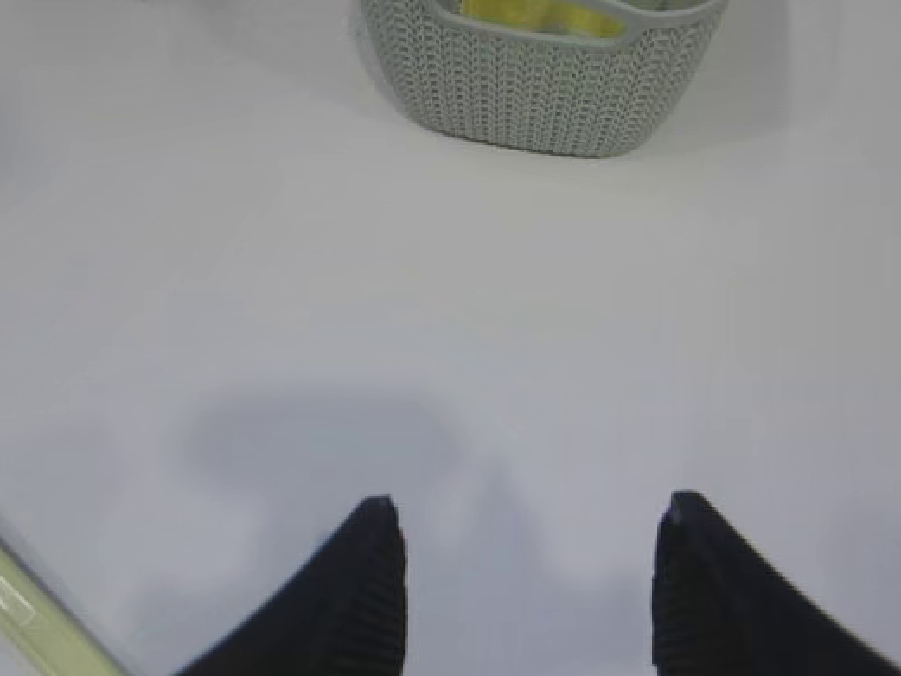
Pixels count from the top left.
1. Report the depth value at the basket seen at [474, 80]. In inches, please. Return JSON.
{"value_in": 13.6}
2. Tell me the horizontal and vertical moves to align the end effector with the basket seen at [474, 80]. In inches, please. Return JSON. Use signs: + is right and up.
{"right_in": -0.6, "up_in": 1.0}
